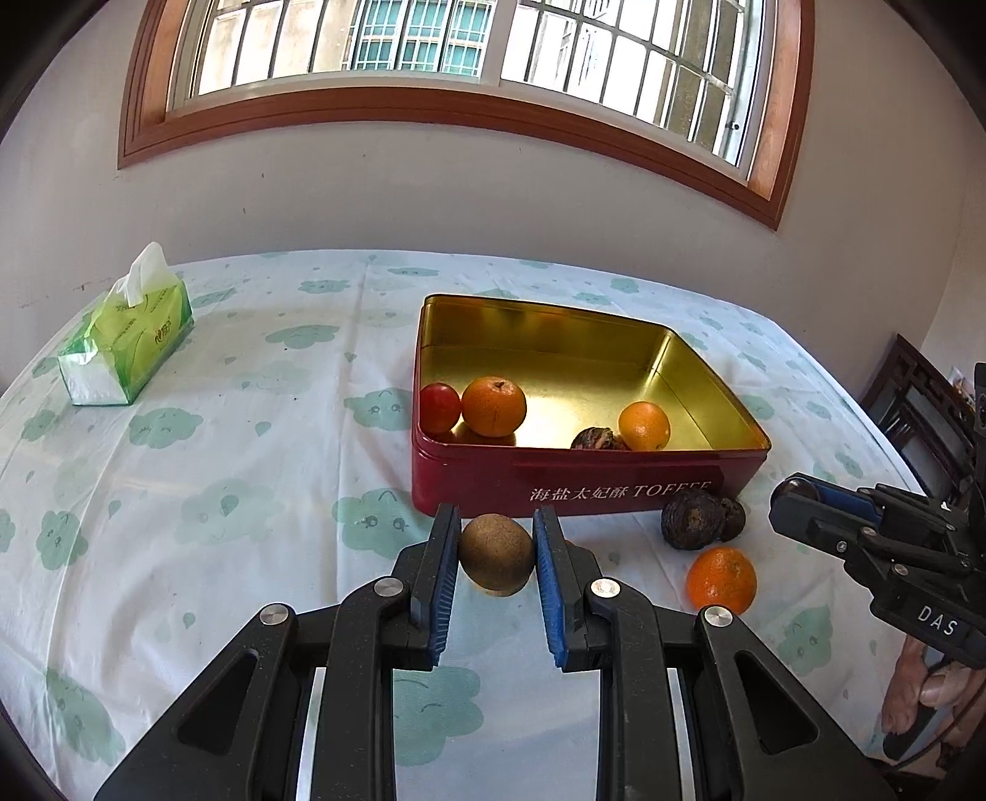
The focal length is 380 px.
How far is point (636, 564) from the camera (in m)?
0.189
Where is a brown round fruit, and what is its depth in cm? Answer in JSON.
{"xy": [494, 546], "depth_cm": 10.7}
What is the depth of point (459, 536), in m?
0.115
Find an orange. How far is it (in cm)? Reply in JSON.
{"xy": [720, 577], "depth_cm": 15.6}
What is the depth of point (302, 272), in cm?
43.0
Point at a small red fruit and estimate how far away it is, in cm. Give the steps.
Position in the image: (439, 407)
Edges: (419, 409), (461, 409)
Size in pixels = 461 - 419 = 42 px
Real size ~ 2.6 cm
Distance = focal length * real size / size in pixels = 380 * 2.6 / 42 = 23.5 cm
